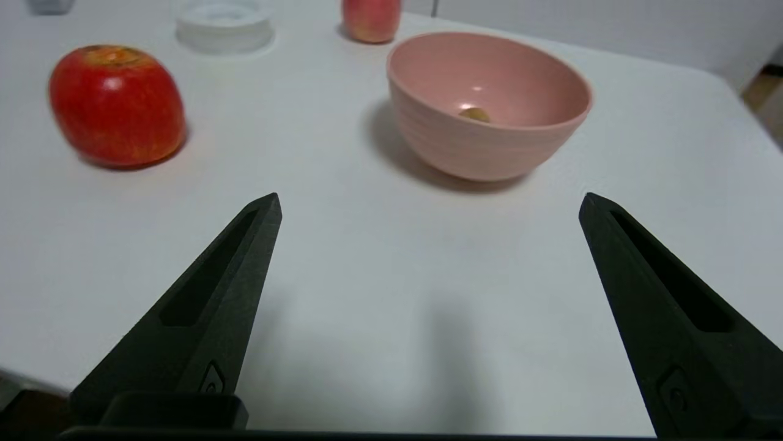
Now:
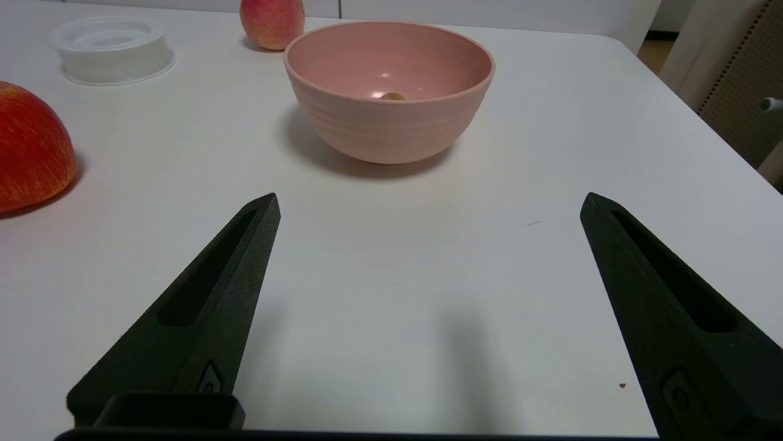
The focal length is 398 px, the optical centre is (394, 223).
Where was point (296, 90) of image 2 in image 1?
[392, 92]
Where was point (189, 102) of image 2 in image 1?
[285, 84]
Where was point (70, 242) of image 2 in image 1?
[172, 203]
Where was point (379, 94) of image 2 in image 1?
[467, 106]
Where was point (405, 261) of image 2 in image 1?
[470, 279]
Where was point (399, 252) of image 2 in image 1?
[465, 270]
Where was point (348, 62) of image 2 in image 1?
[443, 71]
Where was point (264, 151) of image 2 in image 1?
[349, 145]
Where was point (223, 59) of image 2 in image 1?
[319, 45]
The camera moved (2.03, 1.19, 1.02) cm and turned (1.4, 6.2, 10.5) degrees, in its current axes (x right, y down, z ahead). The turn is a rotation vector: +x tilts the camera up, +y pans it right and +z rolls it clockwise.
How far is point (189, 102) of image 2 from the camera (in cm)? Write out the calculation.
Same point in image 1: (285, 84)
Lens distortion: small
Without the rotation = (285, 84) rotated by (-1.4, -6.2, -10.5) degrees = (215, 116)
Shift in x = 215 - 189 = 26 px
Pixels from centre = 215 - 394 = -179 px
Depth = (focal length * move right - pixels from centre * move ahead) / shift = (398 * 2.03 - (-179) * 1.02) / 26 = (807.94 - (-182.58)) / 26 = 990.52 / 26 = 38.1 cm
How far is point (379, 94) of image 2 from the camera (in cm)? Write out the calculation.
Same point in image 1: (467, 106)
Lens distortion: small
Without the rotation = (467, 106) rotated by (-1.4, -6.2, -10.5) degrees = (402, 110)
Shift in x = 402 - 379 = 23 px
Pixels from centre = 402 - 394 = 8 px
Depth = (focal length * move right - pixels from centre * move ahead) / shift = (398 * 2.03 - 8 * 1.02) / 23 = (807.94 - 8.16) / 23 = 799.78 / 23 = 34.8 cm
